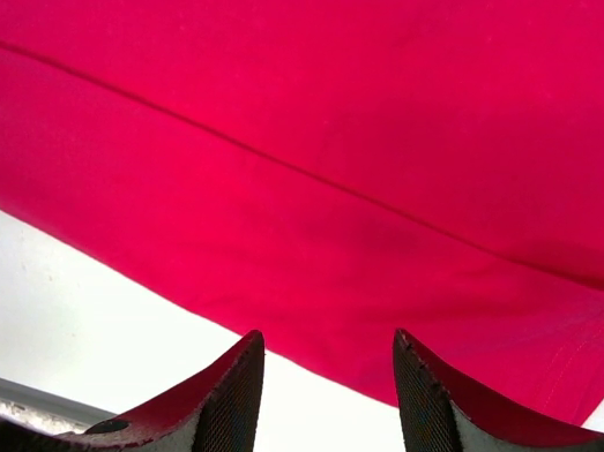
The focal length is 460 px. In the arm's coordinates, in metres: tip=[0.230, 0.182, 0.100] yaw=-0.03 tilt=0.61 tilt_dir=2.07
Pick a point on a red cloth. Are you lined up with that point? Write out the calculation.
Red cloth: at (328, 170)
Spot straight below the gripper: (389, 252)
Offset right in the image ≈ -0.032 m
Offset up in the image ≈ 0.039 m
Image right, in the arm's axes = (cos(yaw), sin(yaw)) = (cos(-0.03), sin(-0.03)) = (1.000, -0.030)
Image up, in the arm's axes = (-sin(yaw), cos(yaw)) = (0.030, 1.000)
Move = offset right × image right + offset up × image up = -0.032 × (1.000, -0.030) + 0.039 × (0.030, 1.000) = (-0.031, 0.040) m
Target = tip + move = (0.230, 0.182) + (-0.031, 0.040) = (0.199, 0.222) m
Distance to move = √((-0.031)² + 0.040²) = 0.051 m
Lined up (within 0.02 m)? 0.051 ≥ 0.02, so no
